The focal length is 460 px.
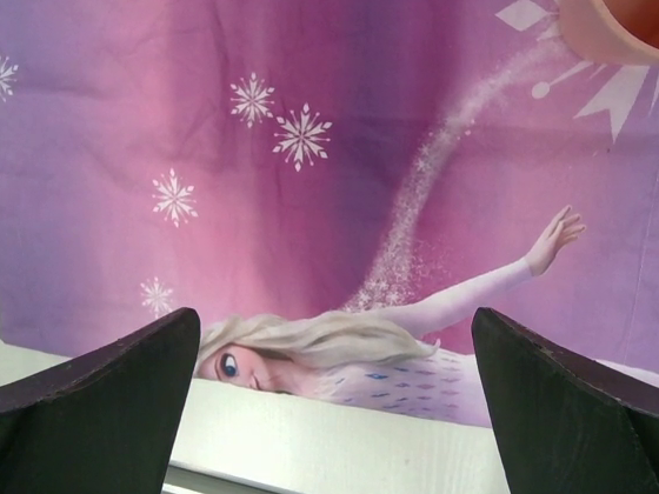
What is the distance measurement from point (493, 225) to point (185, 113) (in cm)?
22.9

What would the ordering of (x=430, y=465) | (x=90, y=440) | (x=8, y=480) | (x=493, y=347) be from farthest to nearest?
1. (x=430, y=465)
2. (x=493, y=347)
3. (x=90, y=440)
4. (x=8, y=480)

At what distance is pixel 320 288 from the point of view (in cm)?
34.4

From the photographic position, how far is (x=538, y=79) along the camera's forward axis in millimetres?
266

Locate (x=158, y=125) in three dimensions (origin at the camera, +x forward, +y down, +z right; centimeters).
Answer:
(34.5, -9.0, -12.6)

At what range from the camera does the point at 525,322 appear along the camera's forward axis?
30.6cm

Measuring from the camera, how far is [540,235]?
0.29 metres

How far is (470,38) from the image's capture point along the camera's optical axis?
271 millimetres

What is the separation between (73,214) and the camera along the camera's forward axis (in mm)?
393

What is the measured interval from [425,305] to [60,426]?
0.27 meters

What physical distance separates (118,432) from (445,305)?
10.07 inches

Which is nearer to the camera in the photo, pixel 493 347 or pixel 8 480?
pixel 8 480

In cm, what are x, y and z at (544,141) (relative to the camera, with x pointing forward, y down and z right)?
(27.3, -6.4, 13.0)

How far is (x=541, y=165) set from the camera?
27.6 centimetres

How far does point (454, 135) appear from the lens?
28.7 cm

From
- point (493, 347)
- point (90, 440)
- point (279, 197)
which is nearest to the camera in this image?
point (90, 440)

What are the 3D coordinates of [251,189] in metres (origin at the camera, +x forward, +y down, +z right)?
(0.334, -0.041, -0.056)

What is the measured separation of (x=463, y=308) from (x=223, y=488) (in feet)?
0.96

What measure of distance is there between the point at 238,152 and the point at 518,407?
0.877 ft

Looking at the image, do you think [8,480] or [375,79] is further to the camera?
[375,79]

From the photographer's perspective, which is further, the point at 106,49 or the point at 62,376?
the point at 106,49

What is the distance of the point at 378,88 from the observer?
0.963 ft

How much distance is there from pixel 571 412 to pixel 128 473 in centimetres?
9.3
